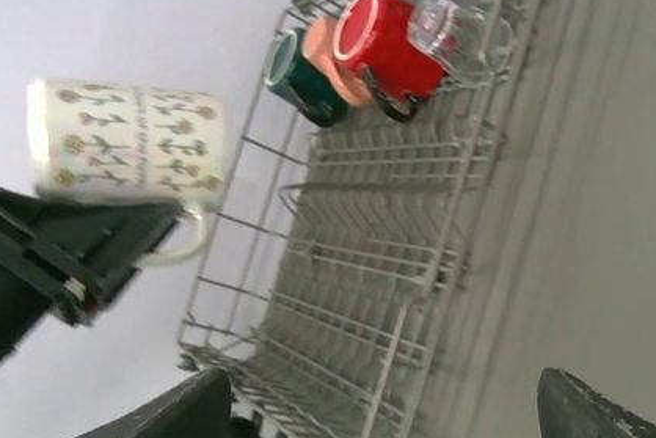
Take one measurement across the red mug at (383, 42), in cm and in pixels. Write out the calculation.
Physical span ≈ 11.5 cm
Endpoints: (348, 4), (430, 93)
Apparent span = √((430 − 348)² + (93 − 4)²) = 121 px
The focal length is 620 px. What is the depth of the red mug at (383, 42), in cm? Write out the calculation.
Distance = focal length × physical span / apparent span = 620 × 11.5 / 121 = 58.9 cm
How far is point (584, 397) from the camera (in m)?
0.119
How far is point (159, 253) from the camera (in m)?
0.427
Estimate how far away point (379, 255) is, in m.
0.630
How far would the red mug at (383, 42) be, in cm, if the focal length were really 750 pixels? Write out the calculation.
Distance = focal length × physical span / apparent span = 750 × 11.5 / 121 = 71.3 cm
